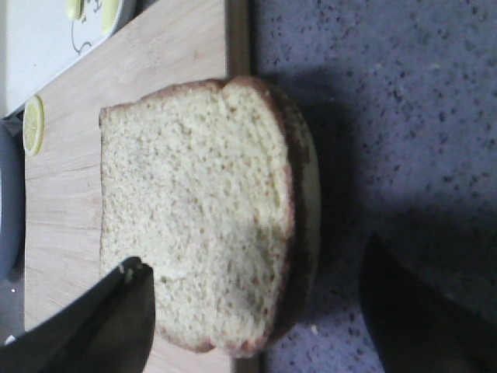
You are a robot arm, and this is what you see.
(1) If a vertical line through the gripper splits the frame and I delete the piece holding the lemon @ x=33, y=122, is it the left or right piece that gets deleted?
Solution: Left.
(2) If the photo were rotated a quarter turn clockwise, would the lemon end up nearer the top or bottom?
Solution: Top.
